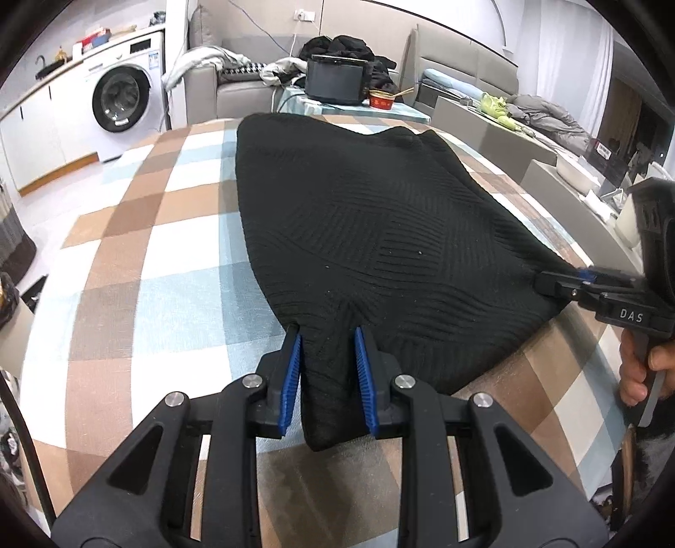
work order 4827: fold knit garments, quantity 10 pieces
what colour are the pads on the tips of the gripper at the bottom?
blue
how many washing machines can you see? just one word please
one
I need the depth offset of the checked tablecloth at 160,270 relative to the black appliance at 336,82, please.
-27.5 inches
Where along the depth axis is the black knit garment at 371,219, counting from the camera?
7.2 inches
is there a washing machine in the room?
yes, there is
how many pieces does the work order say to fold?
the work order says to fold 10 pieces.
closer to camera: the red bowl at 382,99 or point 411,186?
point 411,186
